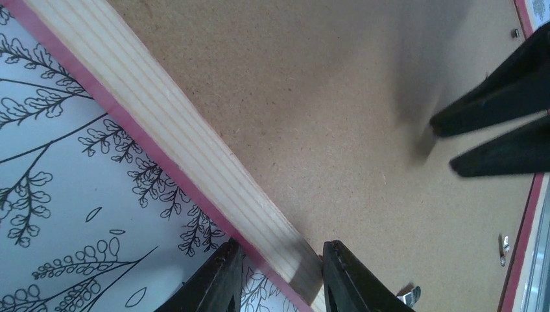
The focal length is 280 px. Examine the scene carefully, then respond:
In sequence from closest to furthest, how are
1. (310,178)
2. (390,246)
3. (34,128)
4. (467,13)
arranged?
(34,128) → (310,178) → (390,246) → (467,13)

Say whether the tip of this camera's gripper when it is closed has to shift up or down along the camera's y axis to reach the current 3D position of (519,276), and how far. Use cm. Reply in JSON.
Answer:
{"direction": "down", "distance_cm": 6.0}

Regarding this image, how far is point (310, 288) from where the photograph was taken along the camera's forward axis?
0.093m

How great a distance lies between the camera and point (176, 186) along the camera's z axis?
0.089 m

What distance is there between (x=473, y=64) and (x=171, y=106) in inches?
8.27

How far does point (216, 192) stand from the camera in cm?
7.7

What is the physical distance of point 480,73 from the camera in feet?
0.655

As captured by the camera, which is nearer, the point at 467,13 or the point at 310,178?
the point at 310,178

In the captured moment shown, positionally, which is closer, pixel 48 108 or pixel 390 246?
pixel 48 108

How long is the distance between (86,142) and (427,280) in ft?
0.552

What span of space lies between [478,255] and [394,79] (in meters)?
0.137

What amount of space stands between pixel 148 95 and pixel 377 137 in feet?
0.328

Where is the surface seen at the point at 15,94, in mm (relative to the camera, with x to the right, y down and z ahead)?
(-64, -15, 68)

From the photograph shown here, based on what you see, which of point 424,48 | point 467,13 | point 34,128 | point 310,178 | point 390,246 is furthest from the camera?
point 467,13

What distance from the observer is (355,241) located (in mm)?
120

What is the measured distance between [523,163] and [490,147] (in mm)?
16

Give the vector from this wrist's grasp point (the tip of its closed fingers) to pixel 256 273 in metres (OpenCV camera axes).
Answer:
(-0.009, 0.009, 0.008)

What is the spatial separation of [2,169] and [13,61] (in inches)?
1.05

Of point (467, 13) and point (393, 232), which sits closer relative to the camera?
point (393, 232)

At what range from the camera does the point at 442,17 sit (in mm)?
171

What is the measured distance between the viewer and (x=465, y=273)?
0.174 metres

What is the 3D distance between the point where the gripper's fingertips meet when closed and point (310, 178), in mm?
30

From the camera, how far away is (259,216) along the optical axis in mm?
84

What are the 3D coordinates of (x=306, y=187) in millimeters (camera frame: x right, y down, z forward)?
(11, 12, 106)

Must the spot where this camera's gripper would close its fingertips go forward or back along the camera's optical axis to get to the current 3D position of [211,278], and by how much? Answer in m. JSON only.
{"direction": "back", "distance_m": 0.029}

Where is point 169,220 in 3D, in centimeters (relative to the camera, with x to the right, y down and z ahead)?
(-3.3, 2.0, 8.7)

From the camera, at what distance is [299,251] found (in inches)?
3.62
